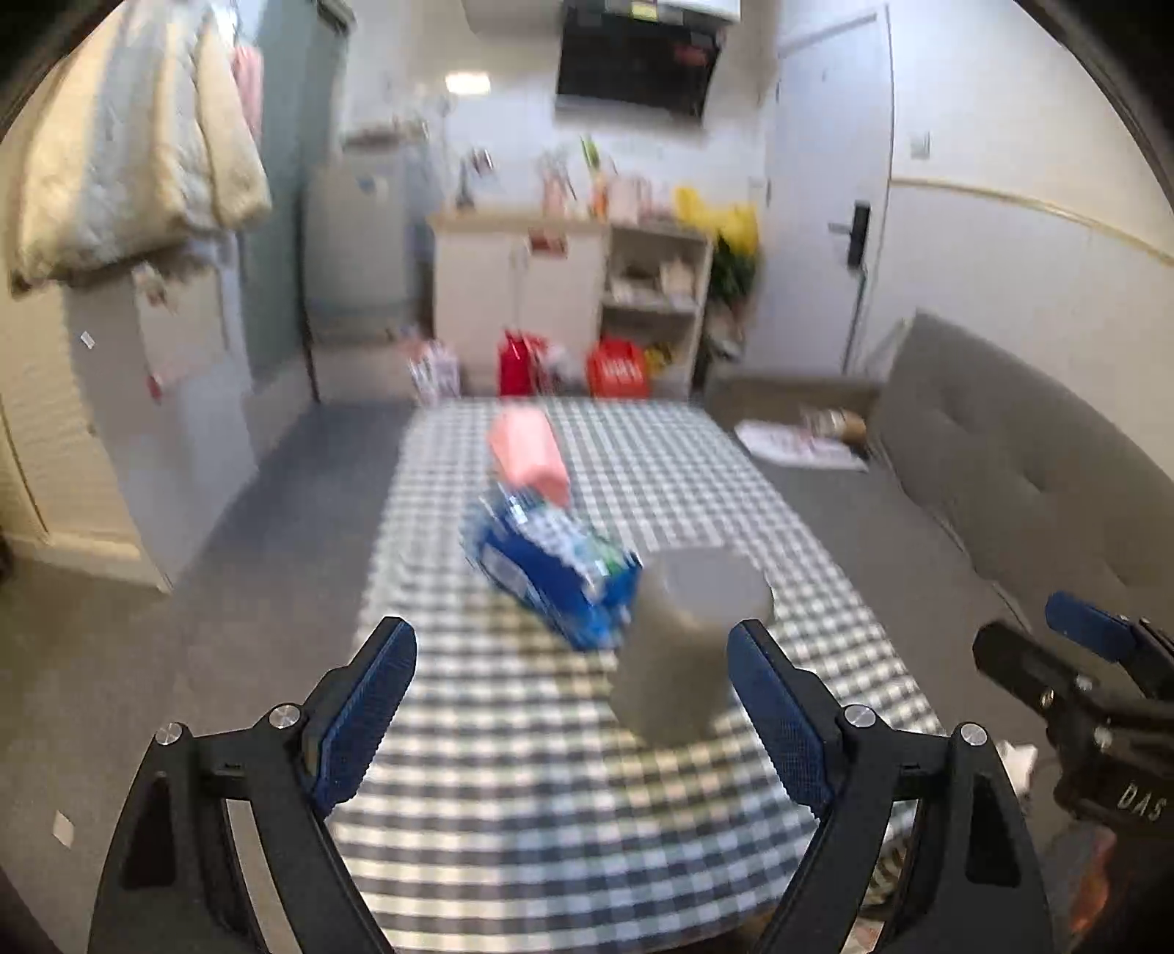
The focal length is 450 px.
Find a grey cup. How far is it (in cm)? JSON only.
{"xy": [683, 646], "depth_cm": 18.7}
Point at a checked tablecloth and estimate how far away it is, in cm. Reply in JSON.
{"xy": [558, 793], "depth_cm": 20.1}
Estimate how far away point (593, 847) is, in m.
0.176
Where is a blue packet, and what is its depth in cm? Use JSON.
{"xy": [551, 566], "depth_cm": 26.1}
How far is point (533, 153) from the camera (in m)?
1.701
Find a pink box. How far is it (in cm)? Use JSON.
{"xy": [529, 456], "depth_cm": 38.3}
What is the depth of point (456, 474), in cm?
44.4
